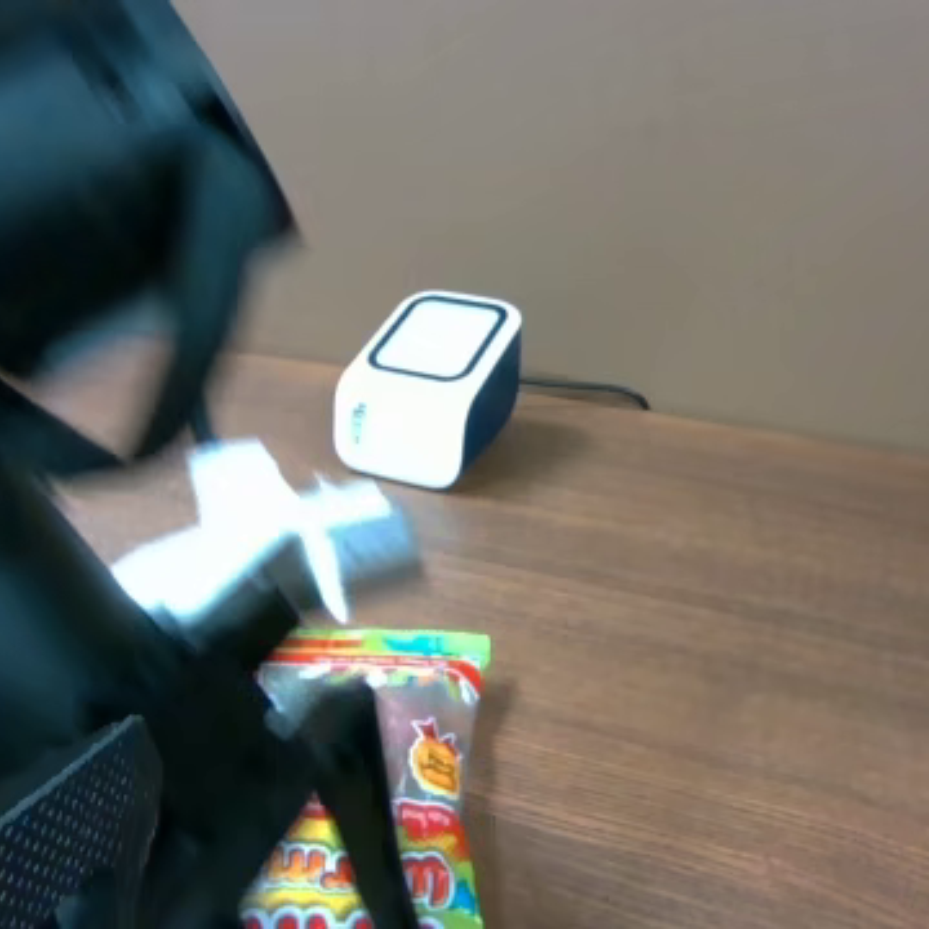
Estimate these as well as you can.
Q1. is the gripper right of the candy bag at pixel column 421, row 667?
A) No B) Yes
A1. B)

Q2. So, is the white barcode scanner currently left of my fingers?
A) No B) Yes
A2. B)

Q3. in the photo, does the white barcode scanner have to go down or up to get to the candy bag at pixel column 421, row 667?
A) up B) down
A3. B)

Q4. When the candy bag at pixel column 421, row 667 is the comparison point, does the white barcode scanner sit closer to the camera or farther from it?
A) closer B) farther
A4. B)

